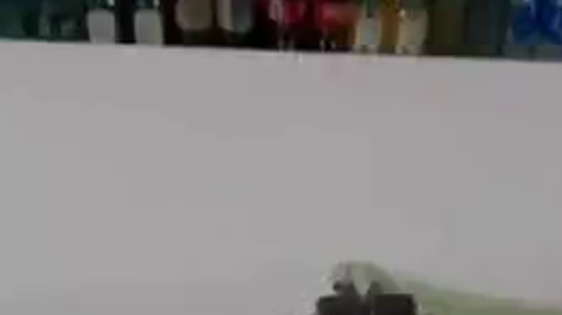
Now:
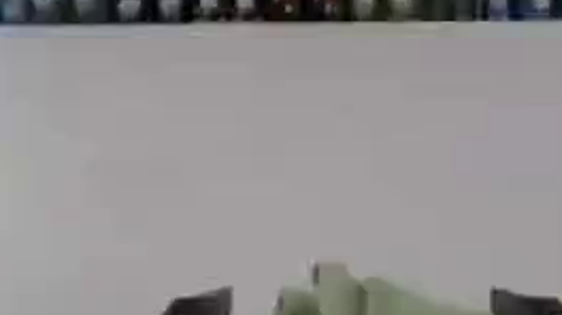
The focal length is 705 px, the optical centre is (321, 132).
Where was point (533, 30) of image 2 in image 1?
out of view
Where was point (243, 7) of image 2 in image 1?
out of view
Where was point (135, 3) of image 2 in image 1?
out of view
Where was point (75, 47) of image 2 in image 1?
[13, 78]
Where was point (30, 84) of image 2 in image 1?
out of view
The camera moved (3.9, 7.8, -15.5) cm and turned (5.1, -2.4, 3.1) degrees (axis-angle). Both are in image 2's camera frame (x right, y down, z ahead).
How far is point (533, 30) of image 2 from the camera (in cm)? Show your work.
In image 1: out of view, so can't triangulate
Depth by eye ≈ 57.9 cm
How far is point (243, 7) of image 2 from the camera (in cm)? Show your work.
In image 1: out of view, so can't triangulate
Depth by eye ≈ 128.5 cm
